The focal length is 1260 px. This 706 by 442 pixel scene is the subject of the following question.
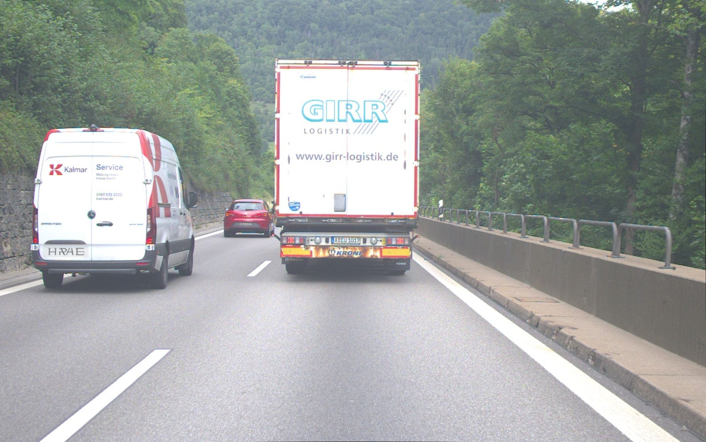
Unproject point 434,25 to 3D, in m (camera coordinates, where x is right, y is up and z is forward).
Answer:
(1.42, 3.22, 21.44)

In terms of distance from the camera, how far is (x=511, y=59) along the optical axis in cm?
5666

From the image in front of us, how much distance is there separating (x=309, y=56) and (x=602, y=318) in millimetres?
8568

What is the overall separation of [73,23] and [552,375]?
2450 centimetres

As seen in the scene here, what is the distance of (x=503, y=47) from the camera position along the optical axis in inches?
2174

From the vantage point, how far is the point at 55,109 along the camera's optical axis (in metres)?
29.7

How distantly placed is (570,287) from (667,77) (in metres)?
19.7

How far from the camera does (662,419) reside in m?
8.82

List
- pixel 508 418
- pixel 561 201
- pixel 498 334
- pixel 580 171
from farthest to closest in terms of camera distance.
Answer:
pixel 561 201 > pixel 580 171 > pixel 498 334 > pixel 508 418

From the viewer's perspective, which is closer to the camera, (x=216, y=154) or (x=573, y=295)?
(x=573, y=295)

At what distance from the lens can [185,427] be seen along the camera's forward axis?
825 cm

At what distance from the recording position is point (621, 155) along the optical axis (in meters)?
45.2

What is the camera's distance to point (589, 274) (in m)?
16.0

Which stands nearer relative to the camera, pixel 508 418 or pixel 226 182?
pixel 508 418

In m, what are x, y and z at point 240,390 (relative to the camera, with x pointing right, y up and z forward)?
(-0.87, -1.36, 9.94)

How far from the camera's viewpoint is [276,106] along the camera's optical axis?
2152cm

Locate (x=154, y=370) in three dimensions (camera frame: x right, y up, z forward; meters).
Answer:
(-1.69, -1.32, 10.88)

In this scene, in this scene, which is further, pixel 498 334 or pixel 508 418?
pixel 498 334

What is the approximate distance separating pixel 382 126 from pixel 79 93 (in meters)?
13.5

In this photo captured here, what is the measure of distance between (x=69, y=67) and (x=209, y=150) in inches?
1172

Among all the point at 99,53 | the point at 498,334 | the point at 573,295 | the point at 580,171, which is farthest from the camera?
the point at 580,171

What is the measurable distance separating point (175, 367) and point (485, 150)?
6630 cm

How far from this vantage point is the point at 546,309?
15.9 m
